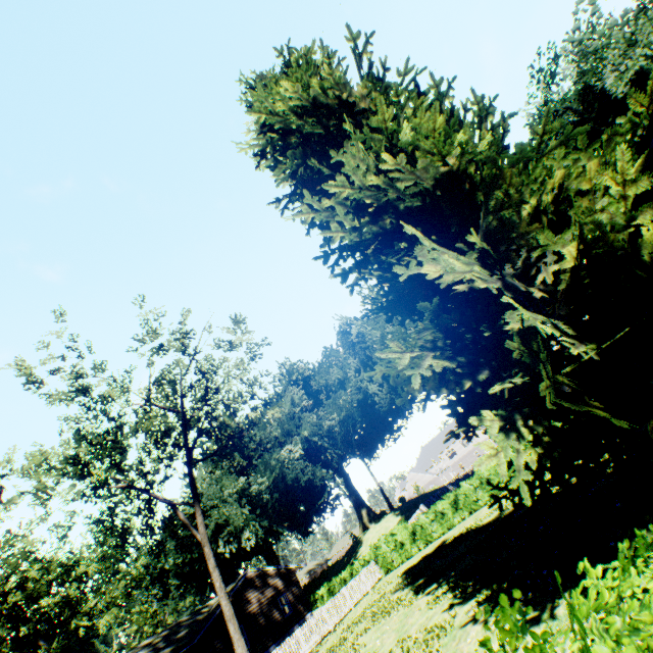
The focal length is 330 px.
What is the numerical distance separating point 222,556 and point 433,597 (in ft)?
106

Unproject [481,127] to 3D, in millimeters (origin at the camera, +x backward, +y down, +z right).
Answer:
(-8719, -5327, 4128)

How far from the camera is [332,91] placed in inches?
398

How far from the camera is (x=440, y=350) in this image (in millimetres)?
7109

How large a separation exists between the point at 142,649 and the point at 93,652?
82438 millimetres

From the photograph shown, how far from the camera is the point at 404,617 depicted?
1259 centimetres

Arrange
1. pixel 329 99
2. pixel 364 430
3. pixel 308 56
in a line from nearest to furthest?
pixel 329 99
pixel 308 56
pixel 364 430

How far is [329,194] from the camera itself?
12.1 metres

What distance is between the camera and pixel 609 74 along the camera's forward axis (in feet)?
78.2

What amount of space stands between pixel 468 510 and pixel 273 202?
966 inches

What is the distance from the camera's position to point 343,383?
59.2m

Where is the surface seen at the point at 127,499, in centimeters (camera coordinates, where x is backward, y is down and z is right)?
(-2564, 1358, -1566)

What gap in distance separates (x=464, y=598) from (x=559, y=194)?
1153 centimetres

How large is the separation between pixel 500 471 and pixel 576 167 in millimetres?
6063

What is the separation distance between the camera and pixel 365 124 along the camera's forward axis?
11.3 m

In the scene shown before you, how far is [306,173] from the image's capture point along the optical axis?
11.9 metres

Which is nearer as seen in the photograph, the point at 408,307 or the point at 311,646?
the point at 408,307

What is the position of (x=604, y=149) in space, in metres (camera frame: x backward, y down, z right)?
(-5.90, -3.20, 5.02)

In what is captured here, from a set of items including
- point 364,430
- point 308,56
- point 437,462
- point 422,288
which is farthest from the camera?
point 437,462

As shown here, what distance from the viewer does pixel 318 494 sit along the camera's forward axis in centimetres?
4203

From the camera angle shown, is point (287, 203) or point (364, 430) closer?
point (287, 203)

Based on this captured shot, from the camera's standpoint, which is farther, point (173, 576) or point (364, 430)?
point (364, 430)

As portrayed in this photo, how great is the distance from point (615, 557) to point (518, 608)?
6725 millimetres
